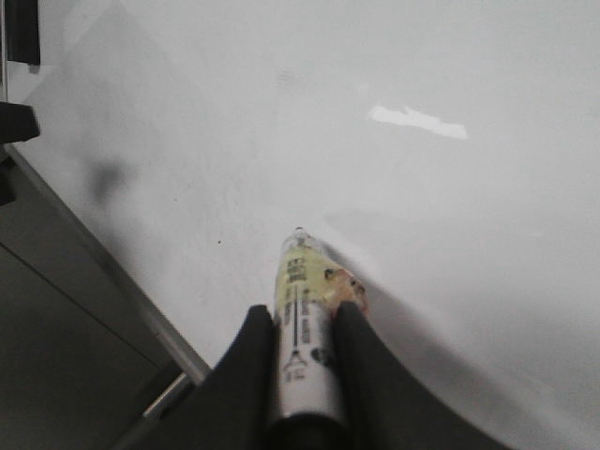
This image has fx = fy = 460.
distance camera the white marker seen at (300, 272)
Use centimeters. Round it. Estimated at 13 cm.
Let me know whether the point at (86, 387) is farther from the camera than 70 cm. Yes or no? Yes.
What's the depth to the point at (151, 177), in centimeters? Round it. Roughly 36 cm from the viewpoint.
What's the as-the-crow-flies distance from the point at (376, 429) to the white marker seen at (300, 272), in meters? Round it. About 0.07 m, straight-line.
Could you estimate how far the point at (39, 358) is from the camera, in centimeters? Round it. Around 109 cm.
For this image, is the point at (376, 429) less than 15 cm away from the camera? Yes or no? Yes.
